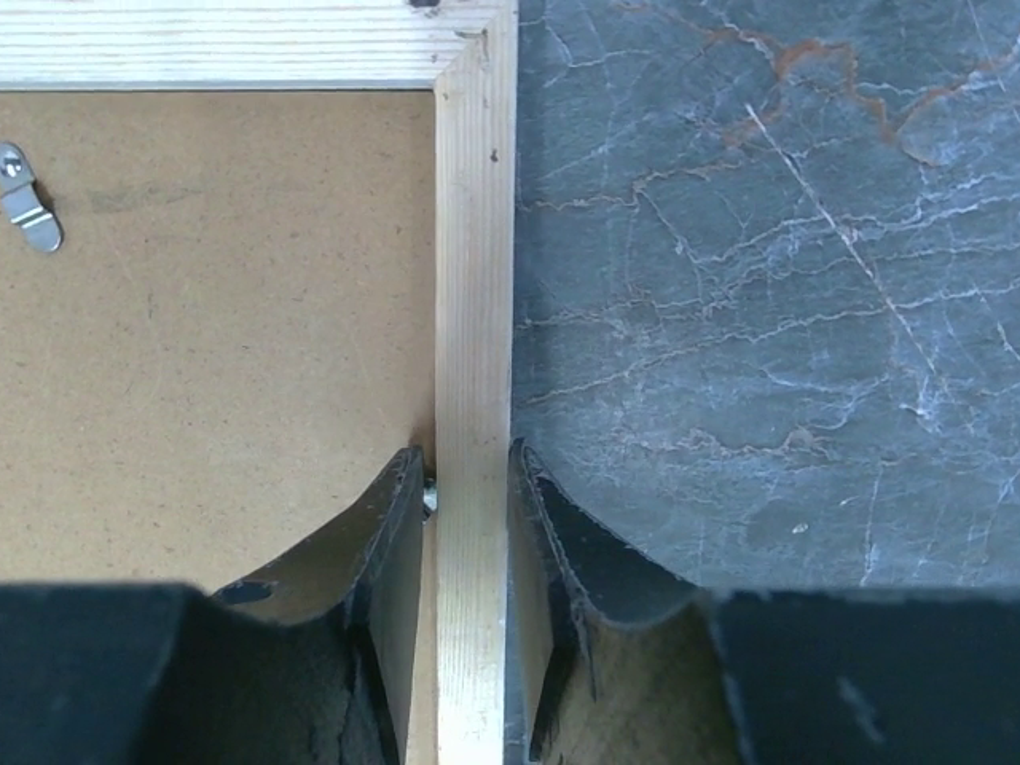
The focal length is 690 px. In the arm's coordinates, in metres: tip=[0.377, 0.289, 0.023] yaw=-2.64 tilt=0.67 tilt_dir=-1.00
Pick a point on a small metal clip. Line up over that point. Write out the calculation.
Small metal clip: at (23, 206)
Where the gripper would land: (466, 455)
Gap right in the image ≈ -0.095 m
Gap up in the image ≈ 0.054 m
Image right, in the arm's axes = (cos(yaw), sin(yaw)) = (cos(-2.64), sin(-2.64)) = (-0.877, -0.481)
Image up, in the arm's axes = (-sin(yaw), cos(yaw)) = (0.481, -0.877)
Move = gap right · image right + gap up · image up = -0.095 · (-0.877, -0.481) + 0.054 · (0.481, -0.877) = (0.109, -0.002) m
New position = tip + move = (0.377, 0.289) + (0.109, -0.002) = (0.486, 0.287) m
Length of the move = √(0.109² + (-0.002)²) = 0.109 m
Lined up before moving (within 0.02 m)? 0.109 ≥ 0.02, so no
